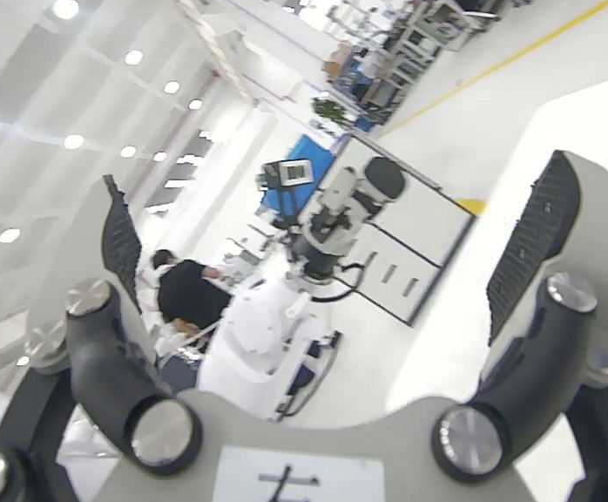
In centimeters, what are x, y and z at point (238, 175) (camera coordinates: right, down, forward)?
(-96.0, -115.2, 630.5)

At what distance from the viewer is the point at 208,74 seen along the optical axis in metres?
6.13

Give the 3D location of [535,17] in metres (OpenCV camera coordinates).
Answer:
(2.099, -2.037, 3.317)

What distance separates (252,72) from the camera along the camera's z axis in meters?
6.11

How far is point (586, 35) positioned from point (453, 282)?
2564mm

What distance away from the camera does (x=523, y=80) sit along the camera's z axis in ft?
9.48

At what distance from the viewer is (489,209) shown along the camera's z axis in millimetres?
721

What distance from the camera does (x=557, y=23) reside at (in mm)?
2799

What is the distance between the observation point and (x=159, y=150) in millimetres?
6385

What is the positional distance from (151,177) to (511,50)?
5281 mm

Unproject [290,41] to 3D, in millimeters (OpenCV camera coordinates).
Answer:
(-141, -2797, 5163)

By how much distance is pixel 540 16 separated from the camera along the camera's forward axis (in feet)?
10.56

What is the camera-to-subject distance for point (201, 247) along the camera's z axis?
6.44m

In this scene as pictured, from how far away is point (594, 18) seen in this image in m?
2.29
